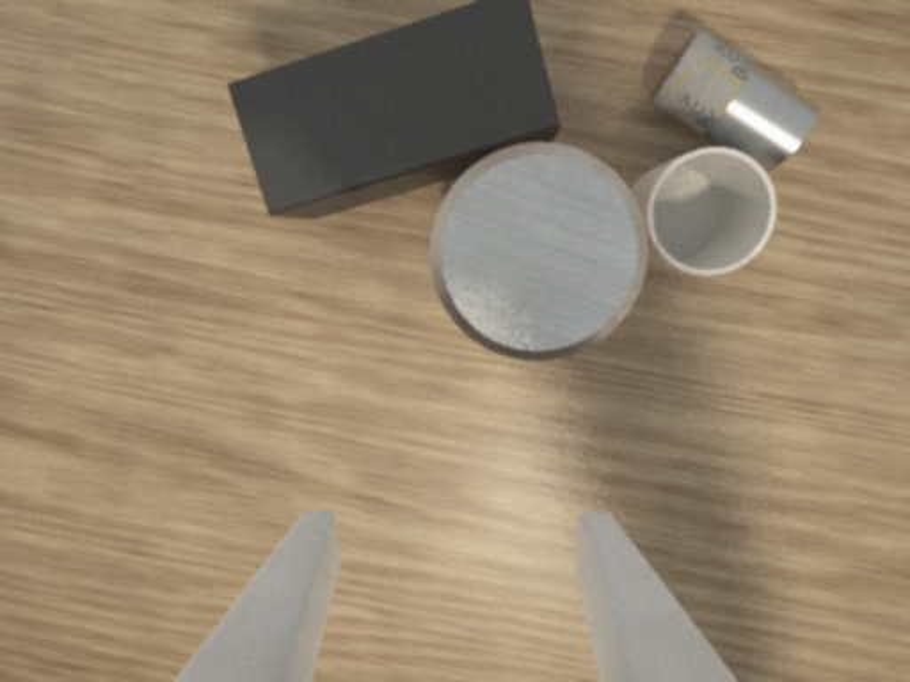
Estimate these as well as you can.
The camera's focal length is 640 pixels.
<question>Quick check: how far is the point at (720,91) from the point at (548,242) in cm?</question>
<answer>13.2</answer>
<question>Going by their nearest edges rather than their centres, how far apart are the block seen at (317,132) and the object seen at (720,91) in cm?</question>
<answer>4.7</answer>
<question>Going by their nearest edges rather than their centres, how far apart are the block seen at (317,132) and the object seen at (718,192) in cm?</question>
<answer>4.3</answer>
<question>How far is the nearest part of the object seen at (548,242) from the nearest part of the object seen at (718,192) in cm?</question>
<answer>1.4</answer>
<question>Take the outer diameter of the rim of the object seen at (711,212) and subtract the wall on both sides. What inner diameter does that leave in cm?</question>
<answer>4.5</answer>
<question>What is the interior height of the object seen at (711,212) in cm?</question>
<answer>5.3</answer>
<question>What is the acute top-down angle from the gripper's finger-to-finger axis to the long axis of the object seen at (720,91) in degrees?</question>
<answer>31</answer>
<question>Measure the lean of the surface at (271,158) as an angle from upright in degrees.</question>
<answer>90</answer>
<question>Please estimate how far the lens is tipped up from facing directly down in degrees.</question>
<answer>10</answer>
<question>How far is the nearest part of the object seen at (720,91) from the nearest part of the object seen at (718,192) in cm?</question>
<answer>1.0</answer>
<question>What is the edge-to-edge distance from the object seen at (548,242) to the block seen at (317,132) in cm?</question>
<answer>0.7</answer>
